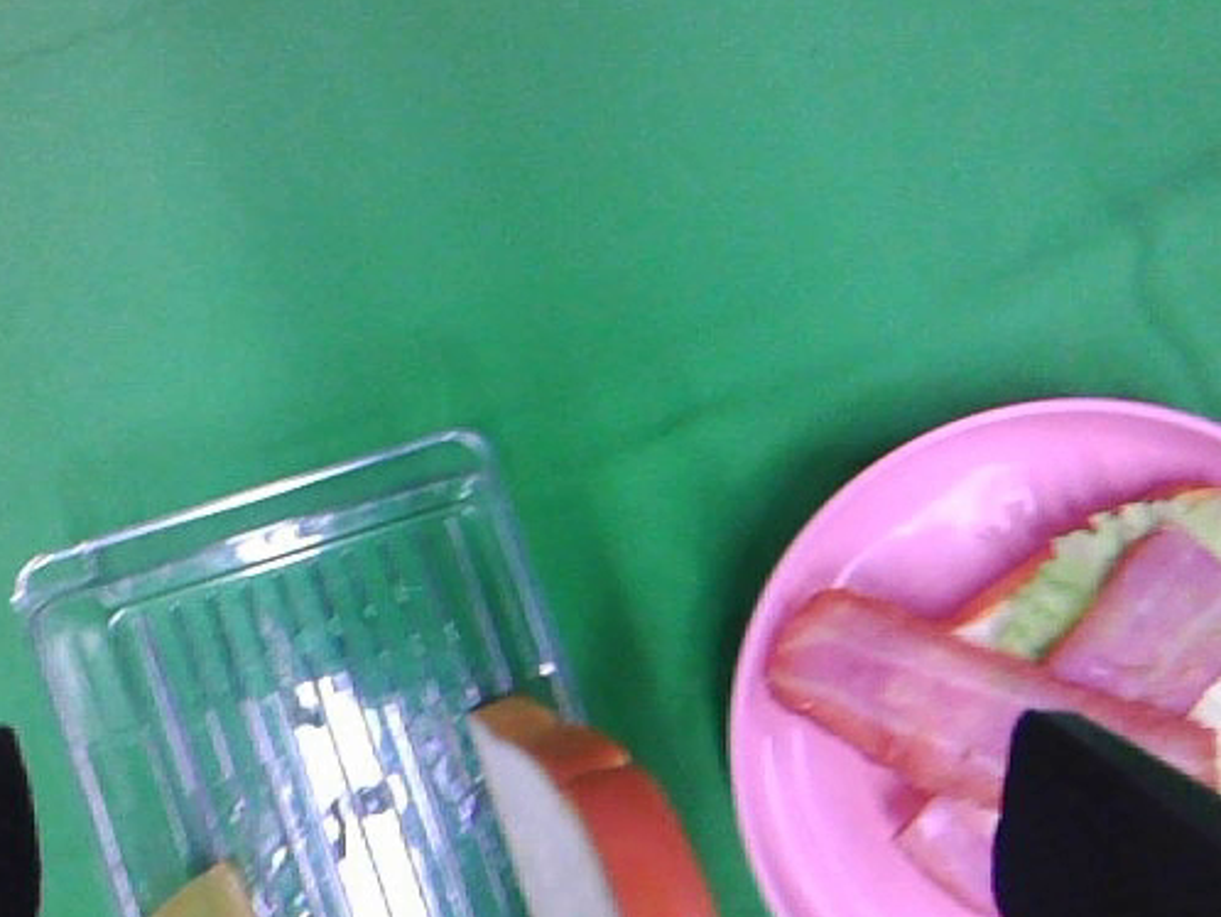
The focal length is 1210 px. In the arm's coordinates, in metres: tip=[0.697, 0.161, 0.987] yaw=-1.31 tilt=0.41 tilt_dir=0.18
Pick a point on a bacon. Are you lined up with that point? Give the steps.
Bacon: at (930, 704)
Where the gripper would land: (470, 622)
Offset right in the image ≈ 0.131 m
Offset up in the image ≈ -0.021 m
Image right, in the arm's axes = (cos(yaw), sin(yaw)) = (cos(-1.31), sin(-1.31)) = (0.258, -0.966)
Image up, in the arm's axes = (-sin(yaw), cos(yaw)) = (0.966, 0.258)
Move = offset right · image right + offset up · image up = 0.131 · (0.258, -0.966) + (-0.021) · (0.966, 0.258) = (0.014, -0.132) m
New position = tip + move = (0.697, 0.161) + (0.014, -0.132) = (0.711, 0.029) m
Length of the move = √(0.014² + (-0.132)²) = 0.133 m
Lined up (within 0.02 m)? 0.133 ≥ 0.02, so no
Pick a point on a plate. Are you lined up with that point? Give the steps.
Plate: at (952, 508)
Where the gripper would land: (470, 622)
Offset right in the image ≈ 0.148 m
Offset up in the image ≈ 0.037 m
Image right, in the arm's axes = (cos(yaw), sin(yaw)) = (cos(-1.31), sin(-1.31)) = (0.258, -0.966)
Image up, in the arm's axes = (-sin(yaw), cos(yaw)) = (0.966, 0.258)
Move = offset right · image right + offset up · image up = 0.148 · (0.258, -0.966) + 0.037 · (0.966, 0.258) = (0.074, -0.133) m
New position = tip + move = (0.697, 0.161) + (0.074, -0.133) = (0.771, 0.028) m
Length of the move = √(0.074² + (-0.133)²) = 0.152 m
Lined up (within 0.02 m)? 0.152 ≥ 0.02, so no
